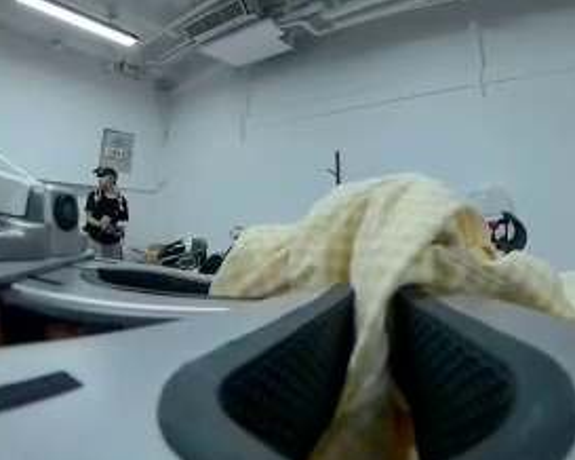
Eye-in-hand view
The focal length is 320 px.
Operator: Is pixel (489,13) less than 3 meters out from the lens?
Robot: yes
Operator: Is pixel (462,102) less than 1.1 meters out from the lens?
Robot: no
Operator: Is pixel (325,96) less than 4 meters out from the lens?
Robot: yes
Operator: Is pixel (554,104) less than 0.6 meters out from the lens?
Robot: no
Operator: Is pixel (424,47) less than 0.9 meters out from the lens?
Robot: no
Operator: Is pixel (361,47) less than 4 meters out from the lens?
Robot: yes
